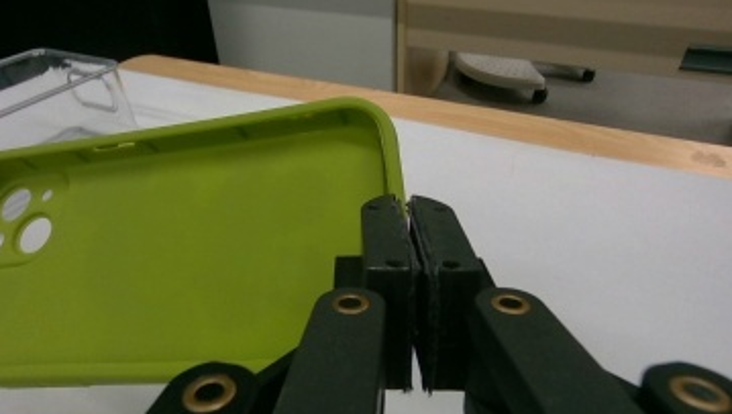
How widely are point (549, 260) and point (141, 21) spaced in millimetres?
1474

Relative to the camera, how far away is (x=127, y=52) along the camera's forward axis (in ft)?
4.508

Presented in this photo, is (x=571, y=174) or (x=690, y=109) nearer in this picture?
(x=571, y=174)

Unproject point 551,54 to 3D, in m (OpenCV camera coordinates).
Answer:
(0.539, -0.444, 1.283)

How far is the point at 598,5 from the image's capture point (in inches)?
45.54

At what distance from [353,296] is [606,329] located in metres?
0.201

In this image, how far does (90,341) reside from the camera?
109mm

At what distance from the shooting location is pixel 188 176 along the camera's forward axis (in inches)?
5.12

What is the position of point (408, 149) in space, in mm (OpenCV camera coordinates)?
(35, -47, 362)

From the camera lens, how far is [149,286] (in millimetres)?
113

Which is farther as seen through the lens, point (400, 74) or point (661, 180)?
point (400, 74)

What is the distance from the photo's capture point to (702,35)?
1.101 metres

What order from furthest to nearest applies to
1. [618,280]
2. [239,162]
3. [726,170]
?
1. [726,170]
2. [618,280]
3. [239,162]

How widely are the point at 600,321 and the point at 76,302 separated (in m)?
0.228

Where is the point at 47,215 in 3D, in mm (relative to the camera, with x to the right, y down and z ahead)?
(-103, 3, 142)

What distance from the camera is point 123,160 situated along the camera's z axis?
141 millimetres

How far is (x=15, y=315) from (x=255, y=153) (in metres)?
0.080

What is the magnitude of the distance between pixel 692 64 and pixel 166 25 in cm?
152.8

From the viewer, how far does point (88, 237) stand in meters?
0.130

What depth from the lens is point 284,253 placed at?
107 millimetres

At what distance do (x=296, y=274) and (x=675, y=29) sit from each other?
4.510 ft

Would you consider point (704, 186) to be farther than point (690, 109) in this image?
No

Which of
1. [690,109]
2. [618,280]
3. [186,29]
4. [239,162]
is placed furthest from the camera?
[690,109]
